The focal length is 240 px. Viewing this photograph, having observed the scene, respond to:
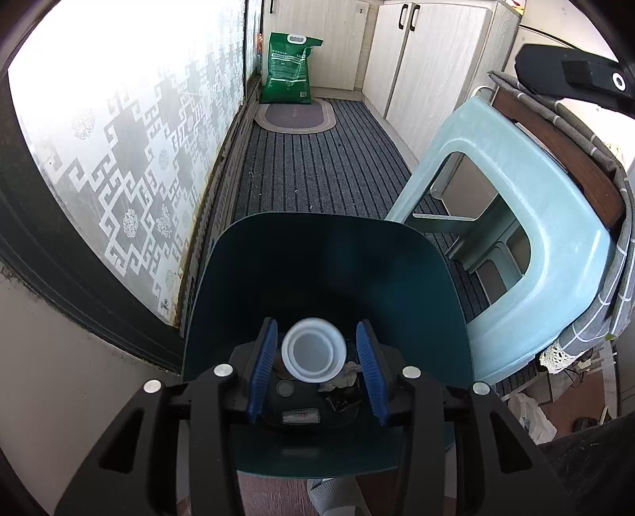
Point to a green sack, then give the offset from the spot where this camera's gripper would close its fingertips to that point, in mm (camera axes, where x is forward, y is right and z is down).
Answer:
(290,68), offset (800, -125, -1012)

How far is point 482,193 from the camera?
0.519 metres

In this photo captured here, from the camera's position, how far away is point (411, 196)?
0.314m

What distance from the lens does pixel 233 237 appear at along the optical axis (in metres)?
0.219

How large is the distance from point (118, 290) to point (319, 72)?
1413 millimetres

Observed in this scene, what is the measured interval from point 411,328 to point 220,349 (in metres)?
0.214

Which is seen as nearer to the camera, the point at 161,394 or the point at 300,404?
the point at 161,394

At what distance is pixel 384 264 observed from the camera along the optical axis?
284mm

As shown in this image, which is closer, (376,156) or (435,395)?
(435,395)

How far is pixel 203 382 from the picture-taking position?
0.069 m

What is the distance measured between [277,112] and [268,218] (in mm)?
1023

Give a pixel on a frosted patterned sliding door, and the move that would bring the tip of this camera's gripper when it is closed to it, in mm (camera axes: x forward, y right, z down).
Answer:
[131,159], offset (46, -184, -139)

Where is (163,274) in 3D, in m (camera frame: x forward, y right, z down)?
(0.271, -0.196, 0.015)

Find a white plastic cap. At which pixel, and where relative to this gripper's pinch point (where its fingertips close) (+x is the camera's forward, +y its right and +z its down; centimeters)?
(314, 349), offset (-1.3, 0.0, 0.9)

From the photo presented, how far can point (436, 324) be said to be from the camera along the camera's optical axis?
0.221 metres

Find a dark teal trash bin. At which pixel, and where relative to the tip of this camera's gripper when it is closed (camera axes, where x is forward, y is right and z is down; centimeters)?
(318, 270), offset (17.5, 0.4, -2.6)

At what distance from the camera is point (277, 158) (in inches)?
30.04

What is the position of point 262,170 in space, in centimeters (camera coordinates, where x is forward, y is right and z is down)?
(71.9, -16.5, -29.2)

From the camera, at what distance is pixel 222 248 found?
207 millimetres

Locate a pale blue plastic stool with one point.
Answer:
[528,222]

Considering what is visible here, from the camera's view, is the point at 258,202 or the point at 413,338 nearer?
the point at 413,338

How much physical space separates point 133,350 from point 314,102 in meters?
1.367
